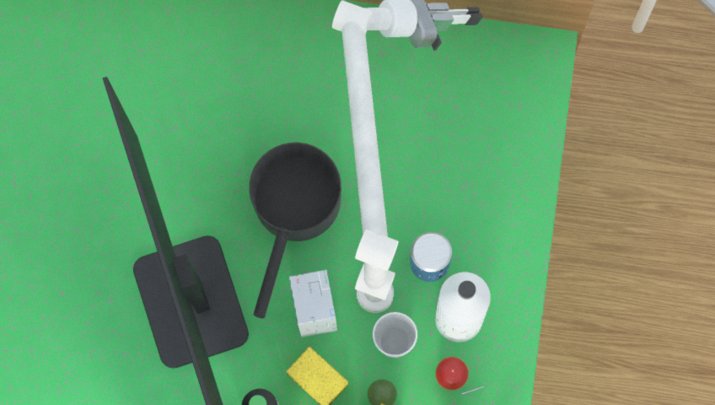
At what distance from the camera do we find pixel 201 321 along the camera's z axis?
10.741ft

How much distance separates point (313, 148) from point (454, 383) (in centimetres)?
50.3

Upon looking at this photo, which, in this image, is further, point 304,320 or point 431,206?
point 431,206

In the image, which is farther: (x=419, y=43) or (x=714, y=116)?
(x=714, y=116)

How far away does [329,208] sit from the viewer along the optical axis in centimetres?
332.5

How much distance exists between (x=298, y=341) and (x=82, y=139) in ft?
1.861

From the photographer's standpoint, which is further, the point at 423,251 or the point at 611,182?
the point at 611,182

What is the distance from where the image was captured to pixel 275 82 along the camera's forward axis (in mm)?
3386

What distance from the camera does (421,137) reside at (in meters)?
3.358

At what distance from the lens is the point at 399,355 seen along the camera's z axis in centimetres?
316.1

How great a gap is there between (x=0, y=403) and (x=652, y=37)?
5.864 ft

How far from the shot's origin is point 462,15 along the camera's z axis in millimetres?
3240

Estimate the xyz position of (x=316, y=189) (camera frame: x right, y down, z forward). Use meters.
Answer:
(-0.077, -0.025, 3.334)

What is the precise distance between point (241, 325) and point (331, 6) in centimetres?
64.6

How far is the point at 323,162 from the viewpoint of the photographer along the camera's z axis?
130.63 inches

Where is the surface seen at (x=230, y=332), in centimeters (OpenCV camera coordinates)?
(-23.5, 24.1, 326.9)

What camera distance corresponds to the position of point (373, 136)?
9.861 feet
